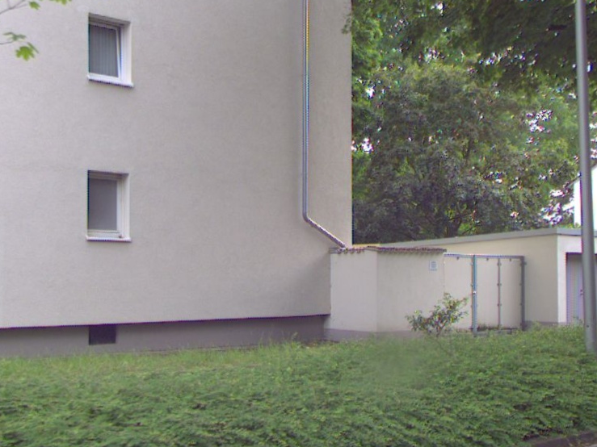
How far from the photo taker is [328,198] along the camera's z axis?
18062 mm

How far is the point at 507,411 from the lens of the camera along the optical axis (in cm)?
757

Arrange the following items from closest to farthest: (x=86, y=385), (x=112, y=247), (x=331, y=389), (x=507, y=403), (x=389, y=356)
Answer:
(x=86, y=385) < (x=331, y=389) < (x=507, y=403) < (x=389, y=356) < (x=112, y=247)

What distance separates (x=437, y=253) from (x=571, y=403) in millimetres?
10361

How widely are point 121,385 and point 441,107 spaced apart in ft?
96.2

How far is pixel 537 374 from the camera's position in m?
8.28

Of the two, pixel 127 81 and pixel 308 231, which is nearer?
pixel 127 81

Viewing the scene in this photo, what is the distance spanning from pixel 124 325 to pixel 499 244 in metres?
10.9

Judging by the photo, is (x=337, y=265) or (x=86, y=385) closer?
(x=86, y=385)

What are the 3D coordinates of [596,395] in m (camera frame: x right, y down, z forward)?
(2.97, 1.69, 8.54)

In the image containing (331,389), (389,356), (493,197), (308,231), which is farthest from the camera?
(493,197)

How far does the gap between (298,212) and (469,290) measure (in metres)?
4.85

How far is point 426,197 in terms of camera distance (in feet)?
101

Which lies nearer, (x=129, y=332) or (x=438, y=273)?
(x=129, y=332)

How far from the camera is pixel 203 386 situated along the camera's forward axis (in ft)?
20.8

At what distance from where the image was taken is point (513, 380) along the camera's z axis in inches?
318

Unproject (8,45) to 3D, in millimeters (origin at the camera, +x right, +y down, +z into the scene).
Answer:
(-1784, -1059, 4735)

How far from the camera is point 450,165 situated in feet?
94.5

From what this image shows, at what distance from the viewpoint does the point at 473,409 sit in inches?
284

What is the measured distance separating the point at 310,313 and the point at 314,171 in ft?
9.87

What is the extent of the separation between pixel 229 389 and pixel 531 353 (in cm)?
384

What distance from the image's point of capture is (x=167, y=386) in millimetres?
6174

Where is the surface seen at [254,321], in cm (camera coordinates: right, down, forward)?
(-95, 196, 1658)
